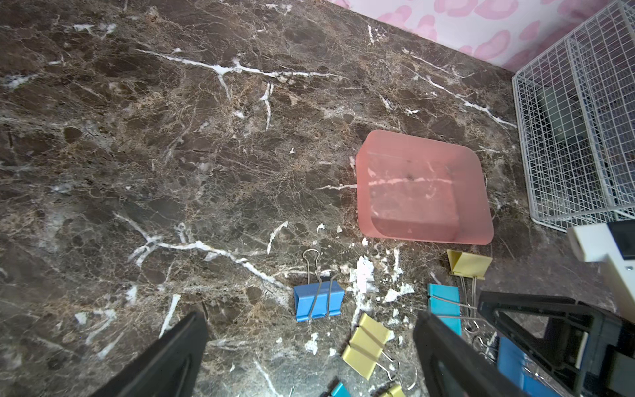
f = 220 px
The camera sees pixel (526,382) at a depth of 26.3 cm.
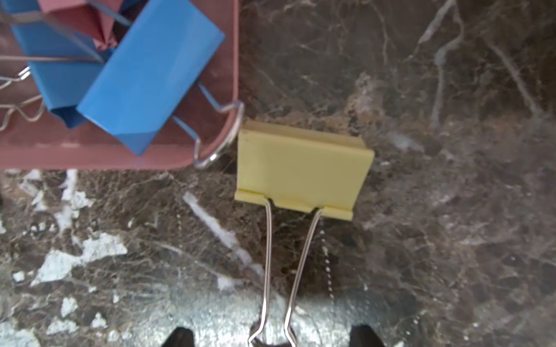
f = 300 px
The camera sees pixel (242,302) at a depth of 13.5 cm.
